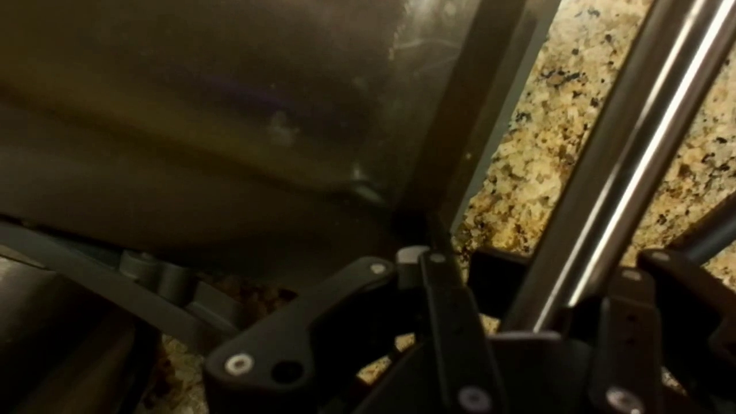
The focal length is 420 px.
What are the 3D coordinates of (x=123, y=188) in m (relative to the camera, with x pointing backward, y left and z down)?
(-0.155, 0.090, -0.007)

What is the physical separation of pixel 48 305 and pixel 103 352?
43 mm

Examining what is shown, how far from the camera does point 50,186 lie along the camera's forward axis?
0.154m

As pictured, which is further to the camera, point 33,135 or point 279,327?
point 33,135

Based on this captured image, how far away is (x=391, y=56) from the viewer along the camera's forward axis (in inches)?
5.59

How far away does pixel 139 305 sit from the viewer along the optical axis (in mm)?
164

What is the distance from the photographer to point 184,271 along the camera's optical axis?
17.1 centimetres

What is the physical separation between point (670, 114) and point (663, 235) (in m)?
0.297

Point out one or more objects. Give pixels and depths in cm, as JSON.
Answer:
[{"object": "lid", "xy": [241, 115], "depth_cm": 14.2}]

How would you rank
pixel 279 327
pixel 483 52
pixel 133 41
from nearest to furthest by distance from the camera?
pixel 279 327 < pixel 133 41 < pixel 483 52

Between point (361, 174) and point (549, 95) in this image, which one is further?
point (549, 95)

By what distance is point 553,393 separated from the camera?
80 millimetres

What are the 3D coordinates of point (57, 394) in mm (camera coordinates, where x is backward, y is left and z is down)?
(-230, 171, 102)

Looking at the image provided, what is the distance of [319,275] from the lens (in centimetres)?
11.7

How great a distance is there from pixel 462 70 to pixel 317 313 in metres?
0.101

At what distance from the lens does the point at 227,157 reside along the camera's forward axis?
149 mm

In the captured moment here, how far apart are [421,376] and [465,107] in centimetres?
10.8

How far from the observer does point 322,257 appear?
0.560 feet
